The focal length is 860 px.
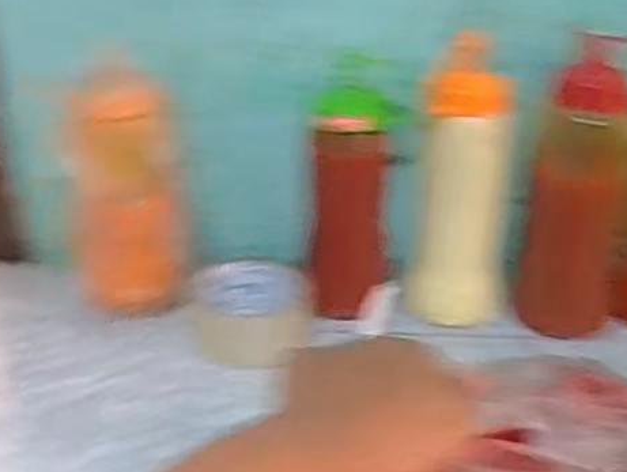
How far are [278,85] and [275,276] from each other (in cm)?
15.0

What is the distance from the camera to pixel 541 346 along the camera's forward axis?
0.657 metres

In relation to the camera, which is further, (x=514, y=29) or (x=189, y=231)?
(x=189, y=231)

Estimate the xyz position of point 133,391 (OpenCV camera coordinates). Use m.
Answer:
(-0.126, 0.109, 0.621)

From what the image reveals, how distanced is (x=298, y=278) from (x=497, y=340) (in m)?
0.162

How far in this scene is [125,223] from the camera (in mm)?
665

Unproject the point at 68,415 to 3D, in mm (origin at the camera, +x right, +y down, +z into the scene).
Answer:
(-166, 122, 603)

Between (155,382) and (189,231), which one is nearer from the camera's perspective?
(155,382)

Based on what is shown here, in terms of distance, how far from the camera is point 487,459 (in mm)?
372

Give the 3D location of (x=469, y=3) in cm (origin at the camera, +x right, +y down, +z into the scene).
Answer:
(11.3, -16.8, 61.5)

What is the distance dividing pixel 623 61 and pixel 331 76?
8.48 inches

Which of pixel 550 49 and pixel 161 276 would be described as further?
pixel 161 276

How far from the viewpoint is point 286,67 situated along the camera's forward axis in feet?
2.210

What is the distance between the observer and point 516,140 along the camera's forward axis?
0.644 m

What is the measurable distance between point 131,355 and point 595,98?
0.394 metres

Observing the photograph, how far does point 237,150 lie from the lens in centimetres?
70.7

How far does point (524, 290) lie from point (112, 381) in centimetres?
31.8

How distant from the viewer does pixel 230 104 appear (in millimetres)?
694

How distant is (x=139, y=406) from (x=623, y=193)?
39.3 cm

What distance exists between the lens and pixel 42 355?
2.128ft

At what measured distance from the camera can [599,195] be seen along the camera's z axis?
64.6 cm
